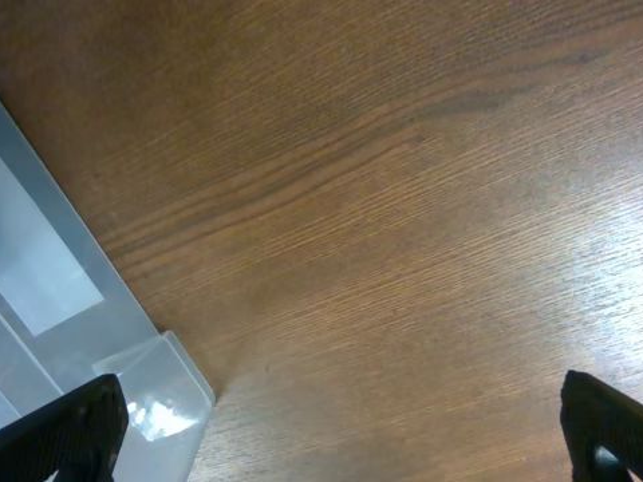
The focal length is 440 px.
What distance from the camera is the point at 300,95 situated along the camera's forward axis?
0.25m

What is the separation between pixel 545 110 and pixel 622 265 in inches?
4.18

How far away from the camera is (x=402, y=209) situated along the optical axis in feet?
0.85

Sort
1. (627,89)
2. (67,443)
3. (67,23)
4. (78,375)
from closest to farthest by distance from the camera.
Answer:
(67,443)
(627,89)
(67,23)
(78,375)

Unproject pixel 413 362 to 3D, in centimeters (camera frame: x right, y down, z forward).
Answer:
(6.3, 8.2, 29.4)

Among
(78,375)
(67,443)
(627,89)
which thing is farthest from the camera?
(78,375)

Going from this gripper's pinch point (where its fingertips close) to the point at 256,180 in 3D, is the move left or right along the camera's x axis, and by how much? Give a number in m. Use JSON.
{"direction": "left", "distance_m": 0.042}

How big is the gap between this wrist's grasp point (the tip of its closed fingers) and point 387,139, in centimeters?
18.3

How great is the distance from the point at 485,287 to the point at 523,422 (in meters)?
0.11

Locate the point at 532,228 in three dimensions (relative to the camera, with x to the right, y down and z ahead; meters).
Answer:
(0.125, -0.008, 0.254)

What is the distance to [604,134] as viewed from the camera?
0.761 ft

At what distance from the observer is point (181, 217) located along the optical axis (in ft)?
0.92

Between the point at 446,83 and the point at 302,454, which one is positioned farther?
the point at 302,454

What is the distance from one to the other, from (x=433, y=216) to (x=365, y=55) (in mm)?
100

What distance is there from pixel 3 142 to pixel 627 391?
17.08 inches

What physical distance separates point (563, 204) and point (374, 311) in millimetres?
131

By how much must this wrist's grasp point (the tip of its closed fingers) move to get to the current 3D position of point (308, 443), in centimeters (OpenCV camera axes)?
(-1.2, 11.9, 23.4)

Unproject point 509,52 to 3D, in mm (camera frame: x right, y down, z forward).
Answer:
(100, -100, 226)

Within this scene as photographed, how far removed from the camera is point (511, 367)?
11.24 inches

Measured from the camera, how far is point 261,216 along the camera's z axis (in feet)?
0.90

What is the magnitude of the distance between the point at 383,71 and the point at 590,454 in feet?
0.68

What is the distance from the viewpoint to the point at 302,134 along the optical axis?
0.25 meters

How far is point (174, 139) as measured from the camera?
265mm

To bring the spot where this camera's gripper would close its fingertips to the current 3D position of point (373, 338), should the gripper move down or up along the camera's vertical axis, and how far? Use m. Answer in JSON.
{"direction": "down", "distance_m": 0.031}

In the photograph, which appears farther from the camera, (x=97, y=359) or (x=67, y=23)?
(x=97, y=359)

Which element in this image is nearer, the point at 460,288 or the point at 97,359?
the point at 460,288

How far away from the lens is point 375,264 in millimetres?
275
